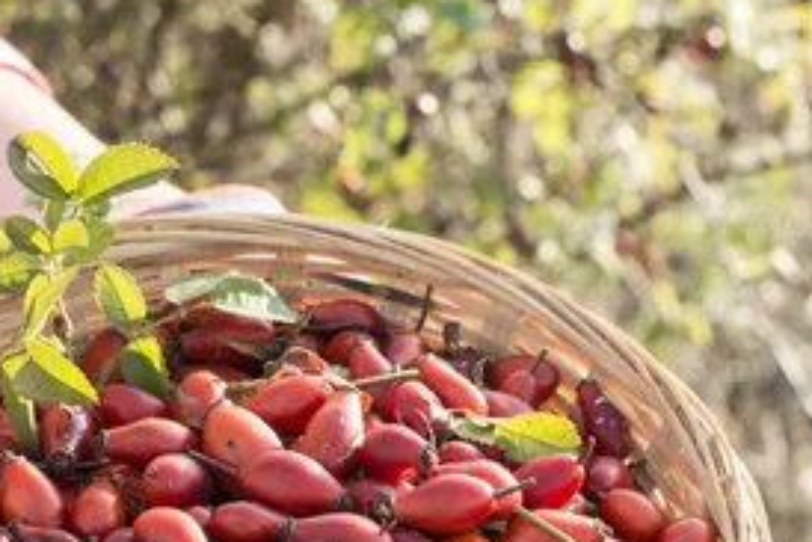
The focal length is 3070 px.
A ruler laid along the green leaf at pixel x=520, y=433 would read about 3.5 cm.
